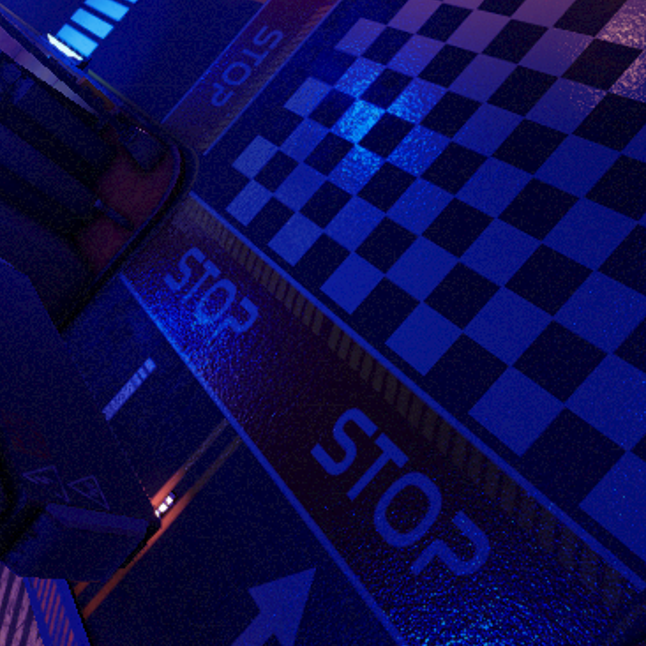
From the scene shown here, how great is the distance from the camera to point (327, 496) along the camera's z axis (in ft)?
28.5

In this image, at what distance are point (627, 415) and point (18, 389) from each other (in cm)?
701

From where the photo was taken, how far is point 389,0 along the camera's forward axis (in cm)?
1291

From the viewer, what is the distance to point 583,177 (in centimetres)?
882

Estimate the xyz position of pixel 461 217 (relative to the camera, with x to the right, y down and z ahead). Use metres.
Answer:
(2.34, -1.79, 9.58)

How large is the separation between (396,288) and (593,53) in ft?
17.2

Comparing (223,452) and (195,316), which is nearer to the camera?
(223,452)

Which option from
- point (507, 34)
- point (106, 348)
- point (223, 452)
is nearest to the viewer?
point (223, 452)

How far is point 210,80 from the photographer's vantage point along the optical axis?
15176 millimetres

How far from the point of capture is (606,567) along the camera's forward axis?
6.69 m

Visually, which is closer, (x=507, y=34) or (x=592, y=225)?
(x=592, y=225)

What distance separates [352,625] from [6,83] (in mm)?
14897

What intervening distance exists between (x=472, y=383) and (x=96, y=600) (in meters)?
7.54

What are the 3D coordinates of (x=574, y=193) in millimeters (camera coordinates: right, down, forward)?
(3890, -2015, 8783)

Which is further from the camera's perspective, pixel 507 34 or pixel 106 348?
pixel 106 348

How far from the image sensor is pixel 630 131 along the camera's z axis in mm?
8758

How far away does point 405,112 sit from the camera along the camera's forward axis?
11.2 meters

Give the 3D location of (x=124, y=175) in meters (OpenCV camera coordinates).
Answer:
(-5.31, -3.94, 14.92)

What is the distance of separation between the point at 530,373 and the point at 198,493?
19.2ft

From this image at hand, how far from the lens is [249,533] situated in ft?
29.7

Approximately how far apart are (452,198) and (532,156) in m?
1.43

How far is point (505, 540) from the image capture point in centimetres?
730

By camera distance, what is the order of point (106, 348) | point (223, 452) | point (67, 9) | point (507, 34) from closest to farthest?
point (223, 452) → point (507, 34) → point (106, 348) → point (67, 9)
